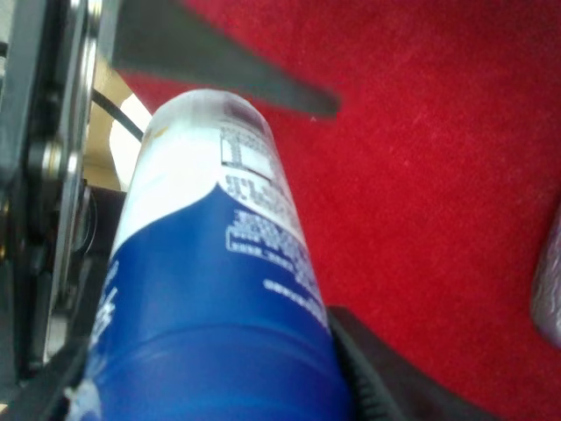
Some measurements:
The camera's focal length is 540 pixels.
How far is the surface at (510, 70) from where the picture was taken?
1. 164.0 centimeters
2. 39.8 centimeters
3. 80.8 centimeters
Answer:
2
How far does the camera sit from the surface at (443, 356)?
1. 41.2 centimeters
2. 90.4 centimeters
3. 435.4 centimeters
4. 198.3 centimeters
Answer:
1
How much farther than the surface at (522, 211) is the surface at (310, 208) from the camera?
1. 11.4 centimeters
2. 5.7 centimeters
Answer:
1
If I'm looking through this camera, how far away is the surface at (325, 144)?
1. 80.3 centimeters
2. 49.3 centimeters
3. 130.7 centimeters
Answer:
2
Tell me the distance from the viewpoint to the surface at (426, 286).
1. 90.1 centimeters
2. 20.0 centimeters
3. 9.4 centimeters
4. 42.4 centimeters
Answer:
4
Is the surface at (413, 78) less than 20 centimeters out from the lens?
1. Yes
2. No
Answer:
2
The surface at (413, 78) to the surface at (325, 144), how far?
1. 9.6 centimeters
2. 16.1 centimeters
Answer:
1
